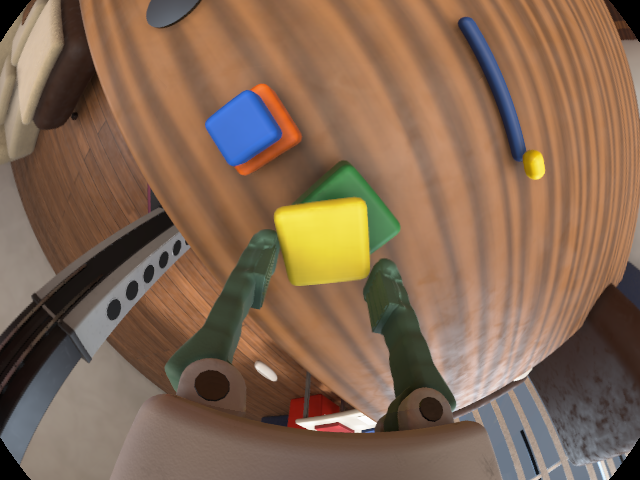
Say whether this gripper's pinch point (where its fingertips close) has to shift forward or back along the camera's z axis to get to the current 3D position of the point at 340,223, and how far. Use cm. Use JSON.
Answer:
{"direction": "back", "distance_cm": 2.0}

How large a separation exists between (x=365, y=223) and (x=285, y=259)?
4.8cm

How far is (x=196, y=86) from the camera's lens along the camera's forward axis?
137mm

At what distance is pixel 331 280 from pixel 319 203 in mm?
45

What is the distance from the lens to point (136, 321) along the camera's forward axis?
146.5cm

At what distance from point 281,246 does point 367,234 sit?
0.047 meters

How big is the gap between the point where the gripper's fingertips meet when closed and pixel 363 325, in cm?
13.6

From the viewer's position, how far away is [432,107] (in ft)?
0.464

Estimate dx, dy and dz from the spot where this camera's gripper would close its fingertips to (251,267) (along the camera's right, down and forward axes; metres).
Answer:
(-0.033, -0.004, -0.037)

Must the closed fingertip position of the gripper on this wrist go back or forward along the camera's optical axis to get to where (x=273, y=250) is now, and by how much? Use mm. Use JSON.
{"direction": "back", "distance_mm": 20}

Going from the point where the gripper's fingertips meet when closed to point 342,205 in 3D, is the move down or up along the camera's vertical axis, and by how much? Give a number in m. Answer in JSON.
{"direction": "up", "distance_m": 0.033}

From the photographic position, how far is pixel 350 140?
15.7 cm

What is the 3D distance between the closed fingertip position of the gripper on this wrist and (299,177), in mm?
76

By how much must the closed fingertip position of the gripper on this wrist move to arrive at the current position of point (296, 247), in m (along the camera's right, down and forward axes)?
(-0.015, -0.012, -0.014)

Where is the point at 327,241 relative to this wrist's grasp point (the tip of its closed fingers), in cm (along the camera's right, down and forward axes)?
(0.1, -1.5, -1.6)

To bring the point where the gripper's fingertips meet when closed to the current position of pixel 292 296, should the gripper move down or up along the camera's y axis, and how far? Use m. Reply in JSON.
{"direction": "down", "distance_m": 0.040}

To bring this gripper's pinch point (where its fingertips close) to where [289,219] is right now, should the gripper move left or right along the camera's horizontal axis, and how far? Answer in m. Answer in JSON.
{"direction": "left", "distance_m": 0.018}

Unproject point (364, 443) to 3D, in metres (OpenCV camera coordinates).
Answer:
(0.009, 0.041, 0.032)

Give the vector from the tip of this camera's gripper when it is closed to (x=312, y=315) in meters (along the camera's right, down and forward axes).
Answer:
(-0.010, 0.064, 0.095)

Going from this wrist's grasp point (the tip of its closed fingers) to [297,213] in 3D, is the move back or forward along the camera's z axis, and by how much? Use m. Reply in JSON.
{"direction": "back", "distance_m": 0.021}
